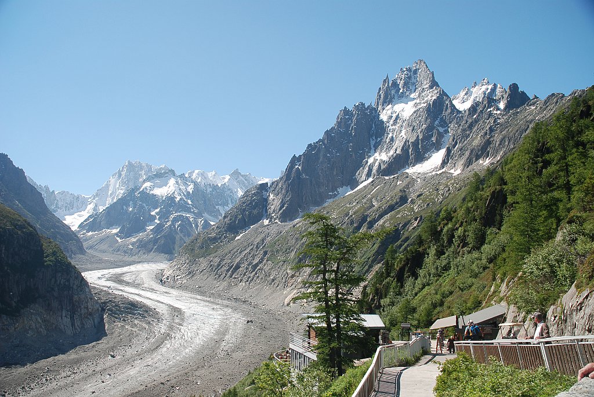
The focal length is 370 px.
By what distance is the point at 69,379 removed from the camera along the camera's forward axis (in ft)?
188

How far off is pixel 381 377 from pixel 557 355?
22.4 feet

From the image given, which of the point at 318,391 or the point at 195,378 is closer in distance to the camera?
the point at 318,391

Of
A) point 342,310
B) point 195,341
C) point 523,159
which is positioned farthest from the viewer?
point 195,341

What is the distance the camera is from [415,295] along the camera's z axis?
227 ft

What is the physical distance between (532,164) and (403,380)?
1747 inches

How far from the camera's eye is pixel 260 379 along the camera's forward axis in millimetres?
20438

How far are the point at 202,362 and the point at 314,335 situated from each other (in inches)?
1520

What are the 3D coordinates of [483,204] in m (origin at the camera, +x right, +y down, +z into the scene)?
(35.48, 1.10, 69.88)

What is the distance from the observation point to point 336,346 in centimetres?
2314

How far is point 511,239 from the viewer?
46.7 meters

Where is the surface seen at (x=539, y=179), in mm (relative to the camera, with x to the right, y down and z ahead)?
(27082, -2071, 40969)

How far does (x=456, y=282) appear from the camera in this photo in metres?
56.8

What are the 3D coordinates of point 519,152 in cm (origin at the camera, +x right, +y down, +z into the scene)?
(3922, -808, 6475)

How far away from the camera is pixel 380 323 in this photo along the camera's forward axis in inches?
1379

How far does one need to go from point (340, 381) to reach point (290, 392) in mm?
2619

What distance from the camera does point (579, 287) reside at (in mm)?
18812

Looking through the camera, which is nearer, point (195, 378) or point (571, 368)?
point (571, 368)

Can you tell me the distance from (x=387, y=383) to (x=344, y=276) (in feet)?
37.7

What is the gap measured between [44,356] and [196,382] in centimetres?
3539

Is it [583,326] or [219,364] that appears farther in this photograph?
[219,364]

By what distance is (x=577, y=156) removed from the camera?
38.5 m

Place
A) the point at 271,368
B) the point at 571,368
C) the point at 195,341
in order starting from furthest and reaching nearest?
1. the point at 195,341
2. the point at 271,368
3. the point at 571,368
